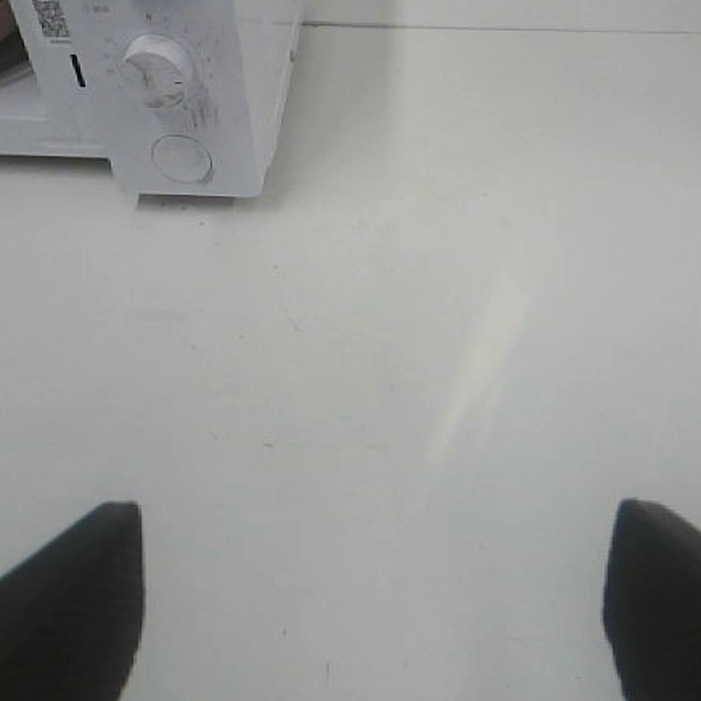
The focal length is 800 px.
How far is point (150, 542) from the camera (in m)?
0.379
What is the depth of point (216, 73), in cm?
44.9
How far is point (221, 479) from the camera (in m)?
0.401
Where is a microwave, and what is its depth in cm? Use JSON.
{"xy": [158, 84], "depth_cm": 43.8}
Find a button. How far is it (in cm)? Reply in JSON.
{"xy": [182, 159], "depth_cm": 49.5}
